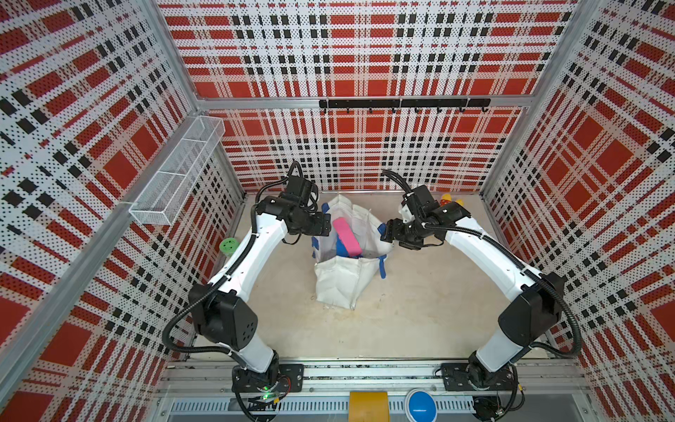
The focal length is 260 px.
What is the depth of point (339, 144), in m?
1.08
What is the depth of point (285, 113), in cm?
96.4
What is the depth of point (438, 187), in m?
1.25
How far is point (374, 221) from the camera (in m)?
0.86
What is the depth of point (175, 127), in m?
0.83
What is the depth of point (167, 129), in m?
0.80
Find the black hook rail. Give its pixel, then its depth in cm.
(413, 105), 90.9 cm
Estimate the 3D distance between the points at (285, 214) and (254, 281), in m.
0.15
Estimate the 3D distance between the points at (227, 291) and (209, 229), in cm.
68.2
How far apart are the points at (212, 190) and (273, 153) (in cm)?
28.7
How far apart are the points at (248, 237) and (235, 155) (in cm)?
73.6
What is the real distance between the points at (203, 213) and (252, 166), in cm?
30.5
